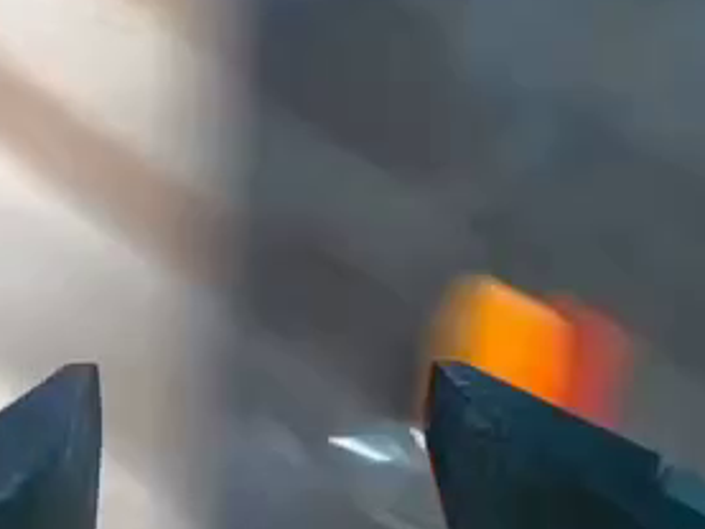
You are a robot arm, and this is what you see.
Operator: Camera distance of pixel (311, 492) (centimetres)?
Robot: 18.6 centimetres
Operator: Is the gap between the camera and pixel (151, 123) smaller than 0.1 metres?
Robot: No
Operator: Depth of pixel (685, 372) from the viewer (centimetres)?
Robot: 19.3 centimetres
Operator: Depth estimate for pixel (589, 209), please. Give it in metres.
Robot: 0.190 metres
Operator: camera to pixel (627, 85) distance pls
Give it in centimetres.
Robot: 19.0 centimetres
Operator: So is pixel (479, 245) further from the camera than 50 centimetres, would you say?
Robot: No
